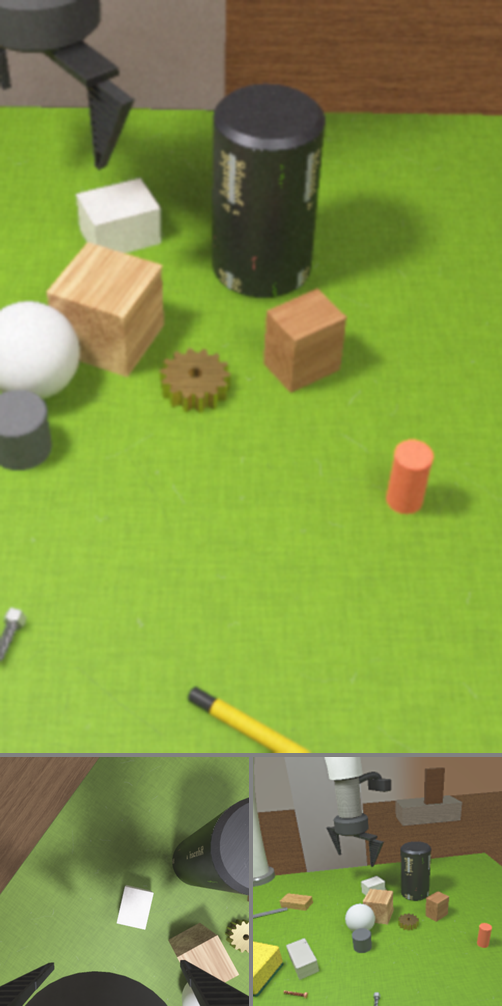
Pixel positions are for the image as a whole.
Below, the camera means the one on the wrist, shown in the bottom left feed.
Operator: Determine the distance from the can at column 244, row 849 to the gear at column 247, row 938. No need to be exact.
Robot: 0.17 metres
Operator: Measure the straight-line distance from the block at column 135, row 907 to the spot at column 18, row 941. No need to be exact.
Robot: 0.17 metres
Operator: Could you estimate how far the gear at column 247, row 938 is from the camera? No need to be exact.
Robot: 0.21 metres
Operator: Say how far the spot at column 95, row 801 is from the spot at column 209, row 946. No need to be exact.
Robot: 0.23 metres
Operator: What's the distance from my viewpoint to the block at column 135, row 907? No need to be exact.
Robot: 0.20 metres
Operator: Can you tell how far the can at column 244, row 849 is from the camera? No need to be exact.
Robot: 0.10 metres
